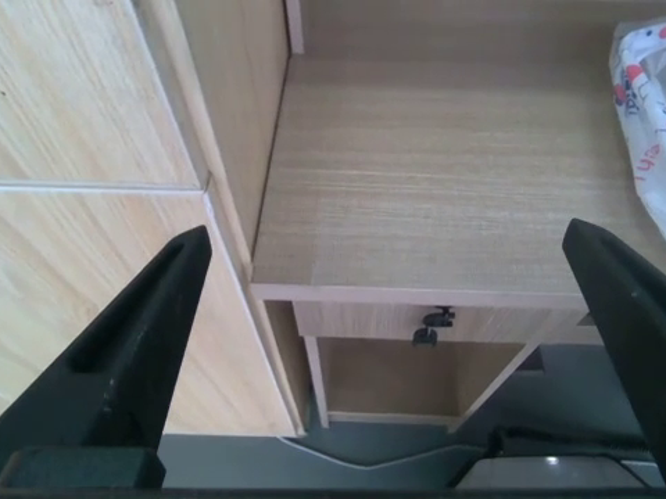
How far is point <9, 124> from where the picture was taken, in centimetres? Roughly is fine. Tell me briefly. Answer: Seen from the camera, point <9, 124> lies at a depth of 26 centimetres.
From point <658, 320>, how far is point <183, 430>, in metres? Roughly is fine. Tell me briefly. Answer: Point <658, 320> and point <183, 430> sit about 0.98 metres from each other.
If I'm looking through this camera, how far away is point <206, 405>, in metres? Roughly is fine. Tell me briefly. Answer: In this image, the depth of point <206, 405> is roughly 0.76 metres.
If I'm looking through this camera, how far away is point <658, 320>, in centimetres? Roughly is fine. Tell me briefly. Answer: The camera is separated from point <658, 320> by 9 centimetres.
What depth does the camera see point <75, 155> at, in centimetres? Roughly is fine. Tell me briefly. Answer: Point <75, 155> sits 28 centimetres from the camera.
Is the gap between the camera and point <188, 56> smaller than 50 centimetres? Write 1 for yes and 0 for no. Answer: 1
